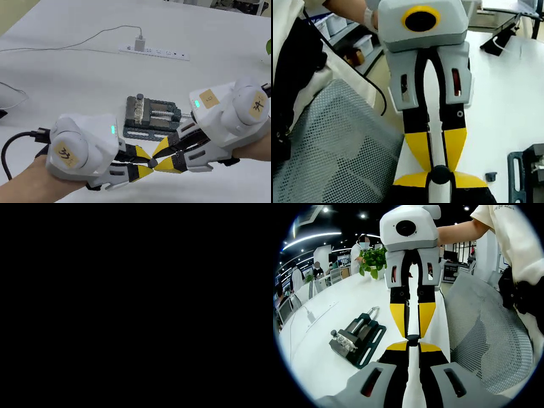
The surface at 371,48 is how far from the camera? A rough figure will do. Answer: About 1.89 metres.
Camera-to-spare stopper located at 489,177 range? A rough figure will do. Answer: I'd estimate 0.17 metres.
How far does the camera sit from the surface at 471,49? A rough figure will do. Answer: About 0.42 metres.
